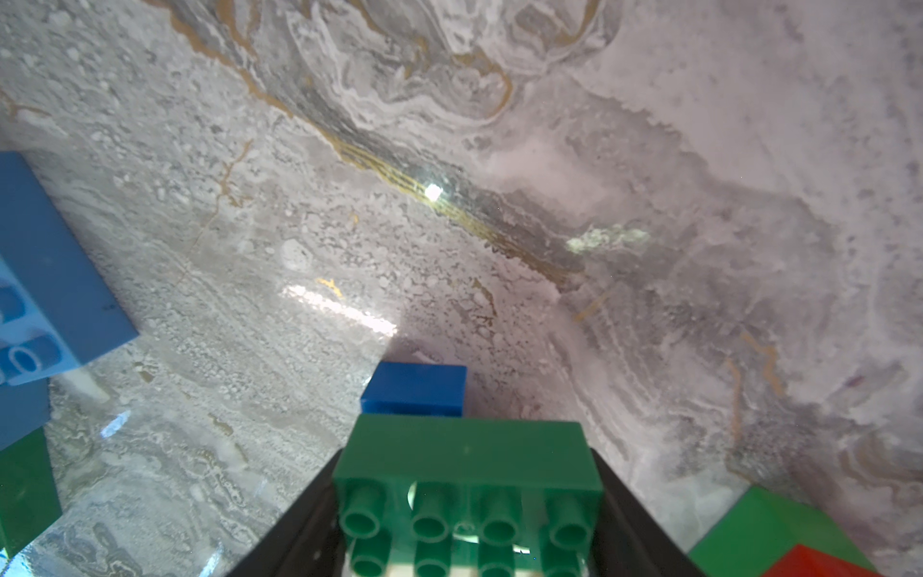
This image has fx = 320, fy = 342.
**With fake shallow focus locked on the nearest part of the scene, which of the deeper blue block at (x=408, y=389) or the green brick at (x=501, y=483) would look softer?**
the deeper blue block

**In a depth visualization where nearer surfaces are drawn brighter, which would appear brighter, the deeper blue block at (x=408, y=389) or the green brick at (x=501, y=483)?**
the green brick

